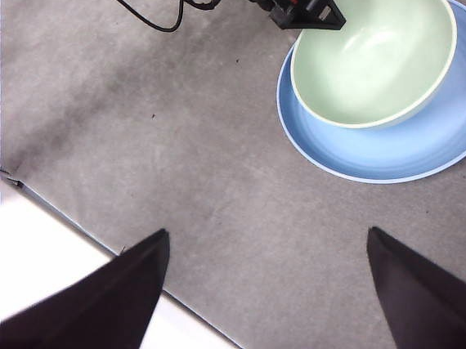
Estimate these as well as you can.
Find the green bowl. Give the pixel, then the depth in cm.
x=372, y=50, 36.4 cm
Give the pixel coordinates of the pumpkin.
Not in view
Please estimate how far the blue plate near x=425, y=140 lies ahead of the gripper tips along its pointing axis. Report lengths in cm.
20.5 cm
